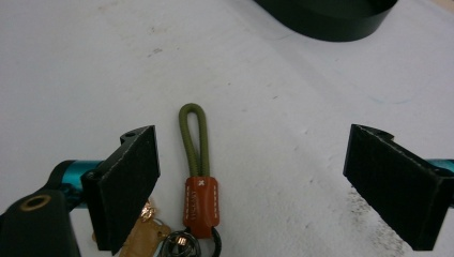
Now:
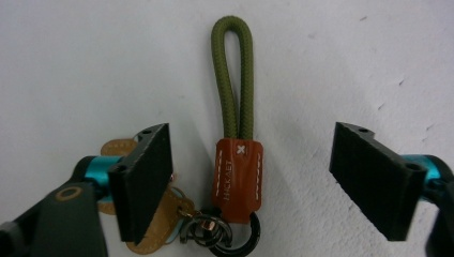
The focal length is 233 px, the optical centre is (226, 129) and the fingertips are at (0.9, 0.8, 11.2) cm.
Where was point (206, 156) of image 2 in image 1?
[178, 195]
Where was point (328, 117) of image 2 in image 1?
[261, 159]
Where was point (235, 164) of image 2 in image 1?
[198, 193]
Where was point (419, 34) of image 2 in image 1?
[311, 103]
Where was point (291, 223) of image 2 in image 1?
[246, 237]
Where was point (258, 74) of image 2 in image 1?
[211, 136]
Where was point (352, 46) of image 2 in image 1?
[271, 113]
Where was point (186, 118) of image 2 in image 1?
[165, 168]
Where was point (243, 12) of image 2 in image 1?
[199, 100]
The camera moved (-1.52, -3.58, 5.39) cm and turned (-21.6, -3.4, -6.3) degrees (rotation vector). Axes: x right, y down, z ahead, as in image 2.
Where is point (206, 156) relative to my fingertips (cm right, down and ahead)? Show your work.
Match in image 1: (178, 195)
Lens distortion: small
With the camera's turn undone = (178, 195) rotated by (21.6, 3.4, 6.3) degrees = (192, 101)
Disparity in y = 101 − 156 = -55 px
Pixels from centre = 101 − 129 = -28 px
Depth = (focal length × move down − pixels from centre × move ahead) / disparity = (233 × (-3.58) − (-28) × 5.39) / (-55) = (-834.14 − (-150.92)) / (-55) = -683.22 / (-55) = 12.4 cm
Right of the camera = (x − centre x) × depth / focal length = (206 − 226) × 12.4 / 233 = -1.1 cm
Down from the camera = (y − centre y) × depth / focal length = (156 − 129) × 12.4 / 233 = 1.4 cm
From the fingertips = (right, down, depth) − fingertips = (-1.1, 1.4, 12.4) − (0.9, 0.8, 11.2) = (-2.0, 0.6, 1.2) cm
Between the fingers? maybe
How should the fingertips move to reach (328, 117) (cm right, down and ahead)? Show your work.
Match in image 1: (261, 159)
Lens distortion: small
With the camera's turn undone = (261, 159) rotated by (21.6, 3.4, 6.3) degrees = (278, 74)
Disparity in x = 278 − 328 = -50 px
Pixels from centre = 278 − 226 = 52 px
Depth = (focal length × move right − pixels from centre × move ahead) / disparity = (233 × (-1.52) − 52 × 5.39) / (-50) = (-354.16 − 280.28) / (-50) = -634.44 / (-50) = 12.7 cm
Right of the camera = (x − centre x) × depth / focal length = (328 − 226) × 12.7 / 233 = 5.6 cm
Down from the camera = (y − centre y) × depth / focal length = (117 − 129) × 12.7 / 233 = -0.7 cm
From the fingertips = (right, down, depth) − fingertips = (5.6, -0.7, 12.7) − (0.9, 0.8, 11.2) = (4.7, -1.5, 1.5) cm
Between the fingers? no
